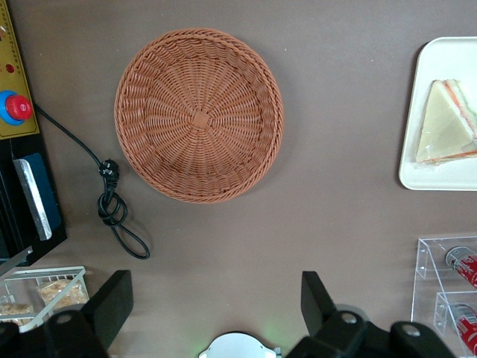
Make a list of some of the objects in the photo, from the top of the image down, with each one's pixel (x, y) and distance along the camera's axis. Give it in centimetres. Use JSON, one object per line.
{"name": "white rectangular tray", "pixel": [443, 58], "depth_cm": 48.8}
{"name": "round brown wicker basket", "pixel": [199, 114], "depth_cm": 52.8}
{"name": "wrapped triangle sandwich", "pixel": [449, 127], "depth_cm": 46.6}
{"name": "black power cable", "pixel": [112, 210], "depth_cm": 60.9}
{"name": "clear acrylic container", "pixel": [437, 287], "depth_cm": 62.0}
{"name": "wrapped bread", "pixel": [48, 290], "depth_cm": 63.3}

